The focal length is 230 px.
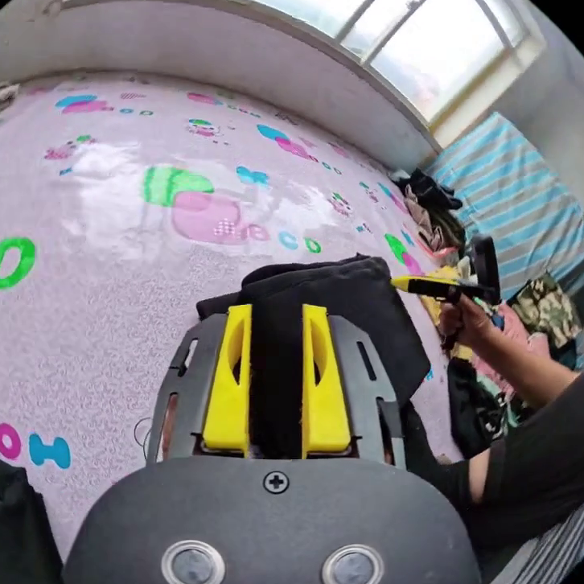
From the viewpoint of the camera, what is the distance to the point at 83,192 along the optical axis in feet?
0.906

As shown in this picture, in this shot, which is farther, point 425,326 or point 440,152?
point 440,152

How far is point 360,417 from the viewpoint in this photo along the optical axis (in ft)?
0.219

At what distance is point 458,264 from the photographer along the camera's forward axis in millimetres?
1196

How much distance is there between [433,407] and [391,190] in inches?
53.02

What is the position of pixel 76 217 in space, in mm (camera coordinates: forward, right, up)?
(252, -346, 133)

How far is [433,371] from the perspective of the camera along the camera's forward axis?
23.26 inches

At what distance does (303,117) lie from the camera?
49.96 inches

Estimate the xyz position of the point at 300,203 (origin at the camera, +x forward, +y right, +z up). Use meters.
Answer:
(0.607, 0.026, 0.245)

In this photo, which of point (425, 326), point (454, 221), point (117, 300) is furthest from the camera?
point (454, 221)

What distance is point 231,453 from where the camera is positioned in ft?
0.186

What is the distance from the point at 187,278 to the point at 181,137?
0.483 metres

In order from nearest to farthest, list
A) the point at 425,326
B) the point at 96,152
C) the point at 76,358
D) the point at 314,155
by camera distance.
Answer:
1. the point at 76,358
2. the point at 96,152
3. the point at 425,326
4. the point at 314,155

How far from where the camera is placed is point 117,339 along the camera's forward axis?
22.0cm

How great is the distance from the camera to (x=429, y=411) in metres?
0.492

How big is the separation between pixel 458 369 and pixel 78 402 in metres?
0.940

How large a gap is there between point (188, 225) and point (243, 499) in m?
0.408

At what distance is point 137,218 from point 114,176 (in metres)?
0.141

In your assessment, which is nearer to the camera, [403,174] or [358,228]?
[358,228]

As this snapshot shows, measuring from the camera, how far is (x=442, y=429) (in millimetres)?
495

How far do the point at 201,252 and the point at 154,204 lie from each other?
5.39 inches

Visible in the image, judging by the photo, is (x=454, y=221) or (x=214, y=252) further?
(x=454, y=221)

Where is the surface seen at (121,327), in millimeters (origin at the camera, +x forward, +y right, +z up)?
(230, -213, -42)
